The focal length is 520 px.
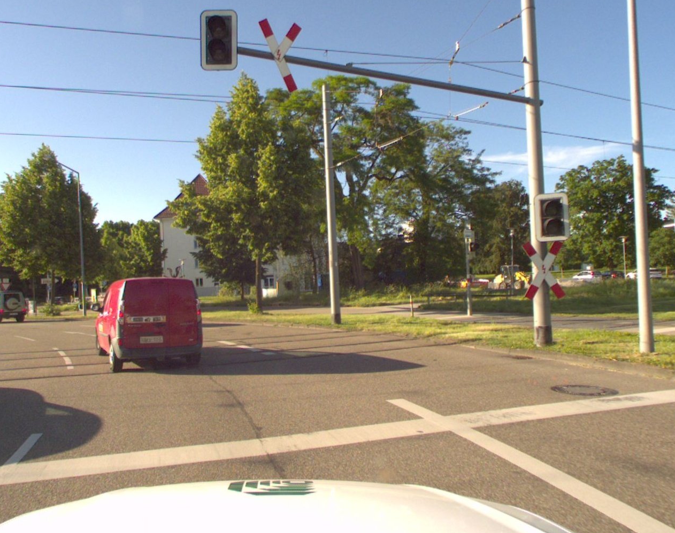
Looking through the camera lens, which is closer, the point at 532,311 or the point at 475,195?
the point at 532,311

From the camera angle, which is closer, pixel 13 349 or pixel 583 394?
pixel 583 394

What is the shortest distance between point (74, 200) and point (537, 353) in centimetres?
3406

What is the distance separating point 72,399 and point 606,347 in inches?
375

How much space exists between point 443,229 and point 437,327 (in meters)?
20.8

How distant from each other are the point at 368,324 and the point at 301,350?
6282 mm

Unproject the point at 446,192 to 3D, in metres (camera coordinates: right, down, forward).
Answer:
(7.21, -4.99, 37.25)

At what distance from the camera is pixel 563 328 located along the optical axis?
52.4 feet

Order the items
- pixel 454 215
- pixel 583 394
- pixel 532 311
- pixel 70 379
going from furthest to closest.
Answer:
pixel 454 215 → pixel 532 311 → pixel 70 379 → pixel 583 394

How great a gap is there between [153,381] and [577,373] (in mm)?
6658

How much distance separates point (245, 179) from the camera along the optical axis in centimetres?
2342

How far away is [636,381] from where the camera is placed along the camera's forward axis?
791 centimetres

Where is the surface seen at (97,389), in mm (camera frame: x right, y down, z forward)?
(-3713, 1880, 7510)

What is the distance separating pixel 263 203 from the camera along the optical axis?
21549 millimetres

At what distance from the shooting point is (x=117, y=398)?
6.79m

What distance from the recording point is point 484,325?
53.3 feet

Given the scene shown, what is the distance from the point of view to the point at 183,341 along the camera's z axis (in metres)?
9.24

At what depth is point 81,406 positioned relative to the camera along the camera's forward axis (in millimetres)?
6280

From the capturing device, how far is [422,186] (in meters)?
35.0

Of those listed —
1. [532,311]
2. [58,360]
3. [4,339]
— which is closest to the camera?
[58,360]

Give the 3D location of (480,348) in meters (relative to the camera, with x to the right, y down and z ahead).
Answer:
(3.01, 1.78, 11.85)

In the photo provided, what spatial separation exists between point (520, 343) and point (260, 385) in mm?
6634
